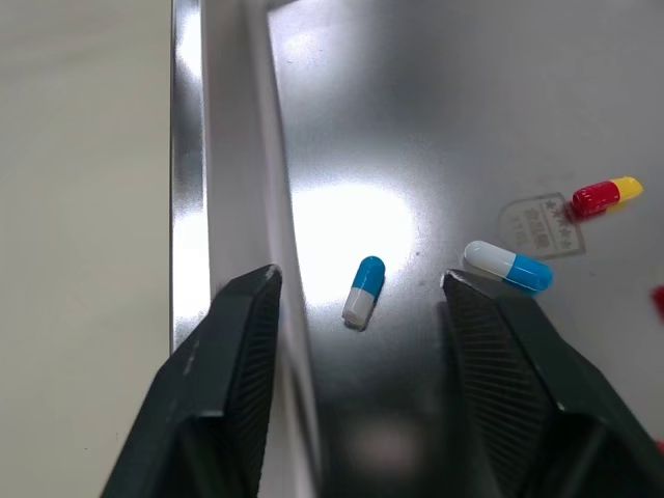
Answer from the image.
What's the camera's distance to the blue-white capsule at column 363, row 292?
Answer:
I'd say 10.8 cm.
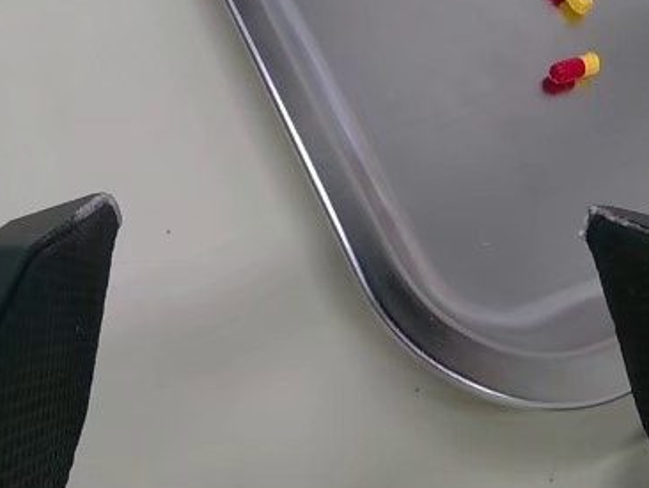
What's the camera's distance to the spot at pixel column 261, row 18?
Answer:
I'd say 19.3 cm.
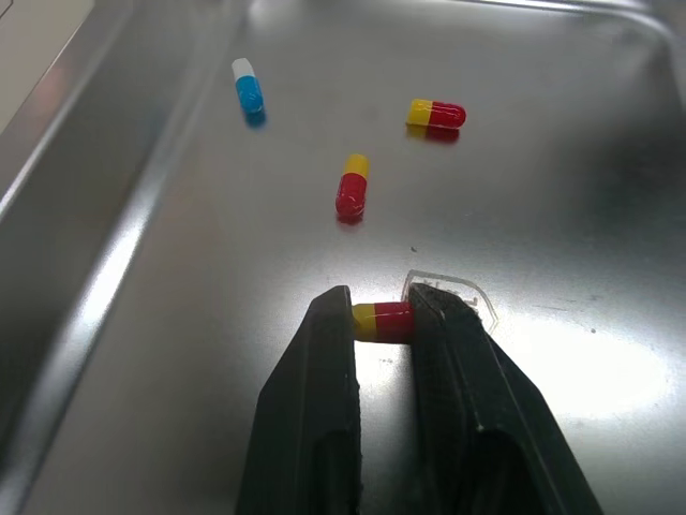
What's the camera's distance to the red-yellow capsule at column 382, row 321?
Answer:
I'd say 9.8 cm.
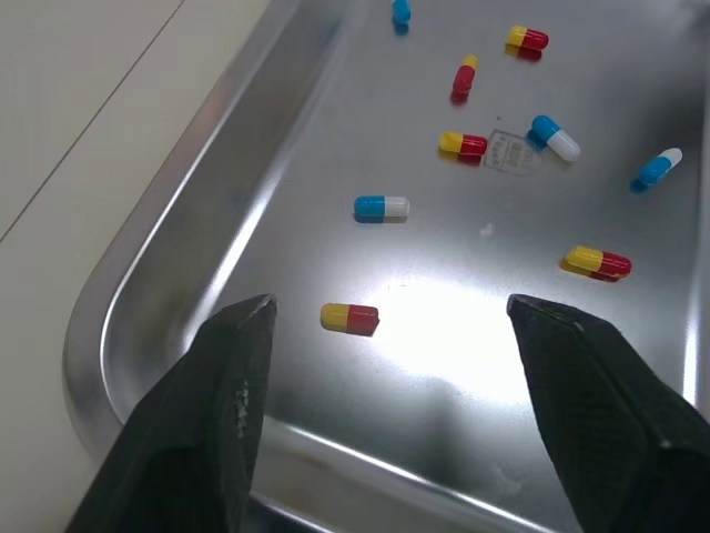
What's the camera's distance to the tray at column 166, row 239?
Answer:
I'd say 13.6 cm.
